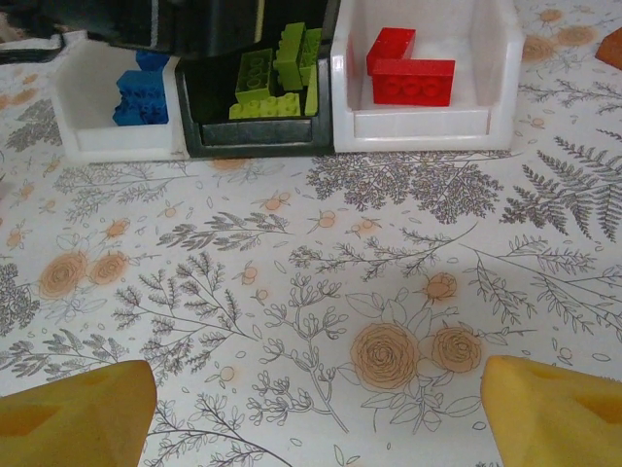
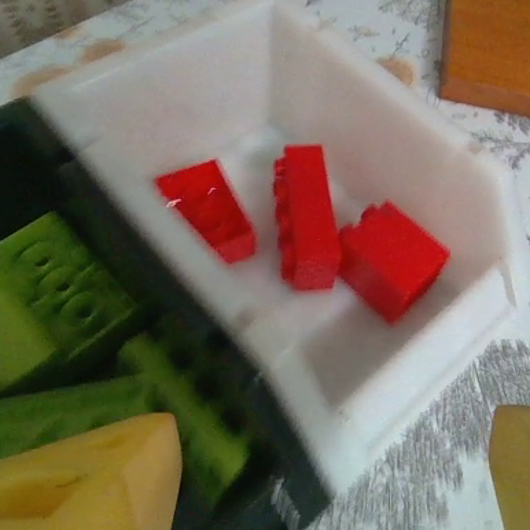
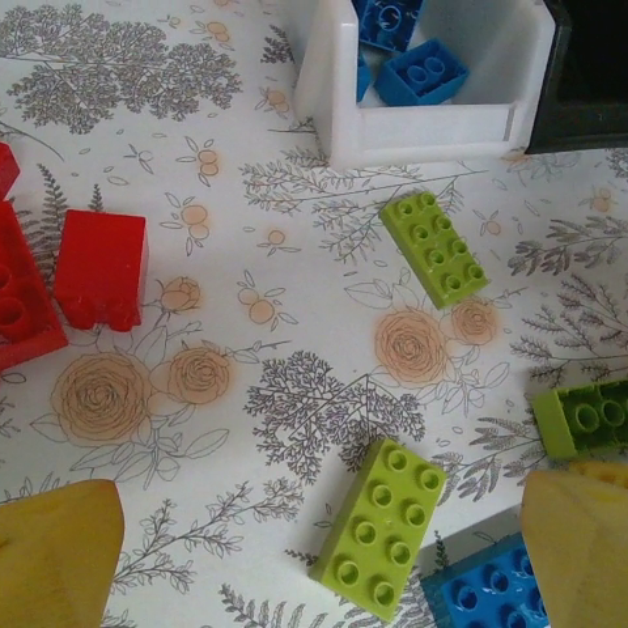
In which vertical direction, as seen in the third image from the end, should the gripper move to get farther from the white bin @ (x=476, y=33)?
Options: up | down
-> down
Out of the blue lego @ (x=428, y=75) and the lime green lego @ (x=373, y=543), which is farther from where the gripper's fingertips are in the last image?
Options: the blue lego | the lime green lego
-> the blue lego
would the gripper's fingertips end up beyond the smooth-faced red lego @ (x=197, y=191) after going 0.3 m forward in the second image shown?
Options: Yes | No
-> Yes
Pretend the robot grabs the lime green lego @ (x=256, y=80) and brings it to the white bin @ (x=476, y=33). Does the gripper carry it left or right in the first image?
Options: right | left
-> right
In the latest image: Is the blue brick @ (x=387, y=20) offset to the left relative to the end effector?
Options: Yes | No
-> No
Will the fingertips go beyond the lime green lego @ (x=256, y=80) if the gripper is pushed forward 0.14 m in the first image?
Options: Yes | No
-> No
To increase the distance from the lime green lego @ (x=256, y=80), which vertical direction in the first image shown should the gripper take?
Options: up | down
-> down
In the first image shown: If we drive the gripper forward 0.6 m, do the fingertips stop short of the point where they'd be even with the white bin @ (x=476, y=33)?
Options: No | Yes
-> No
